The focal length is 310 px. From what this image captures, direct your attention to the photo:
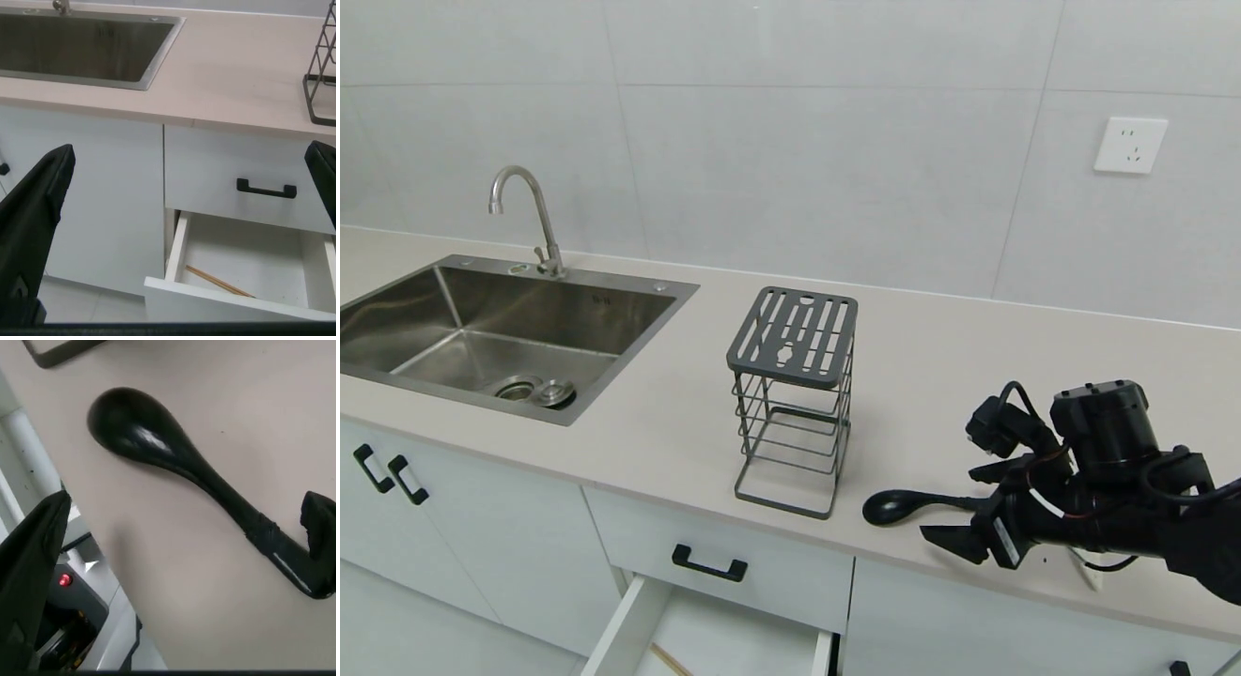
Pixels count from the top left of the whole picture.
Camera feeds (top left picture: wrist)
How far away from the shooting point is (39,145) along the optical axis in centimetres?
58.5

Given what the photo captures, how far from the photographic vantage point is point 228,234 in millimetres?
787

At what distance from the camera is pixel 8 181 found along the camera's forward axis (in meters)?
0.68

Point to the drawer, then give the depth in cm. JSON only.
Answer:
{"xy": [236, 298], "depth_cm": 50.3}

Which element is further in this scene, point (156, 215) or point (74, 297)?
point (74, 297)

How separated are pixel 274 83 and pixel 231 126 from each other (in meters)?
0.17

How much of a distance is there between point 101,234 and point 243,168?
0.39m

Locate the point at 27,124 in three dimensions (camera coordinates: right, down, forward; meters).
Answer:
(-0.254, -0.079, 0.556)

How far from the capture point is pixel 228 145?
0.50m

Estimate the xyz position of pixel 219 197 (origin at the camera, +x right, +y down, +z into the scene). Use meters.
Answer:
(0.099, 0.056, 0.583)

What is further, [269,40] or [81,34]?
[81,34]

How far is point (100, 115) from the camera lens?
0.49m

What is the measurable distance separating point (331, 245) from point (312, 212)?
109mm

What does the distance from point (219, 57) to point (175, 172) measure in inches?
10.73

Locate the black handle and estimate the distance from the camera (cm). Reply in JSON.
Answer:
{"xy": [267, 190], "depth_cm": 52.3}

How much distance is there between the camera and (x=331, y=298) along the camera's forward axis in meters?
0.56

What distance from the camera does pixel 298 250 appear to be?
0.75 metres

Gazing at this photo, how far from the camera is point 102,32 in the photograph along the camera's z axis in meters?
0.86
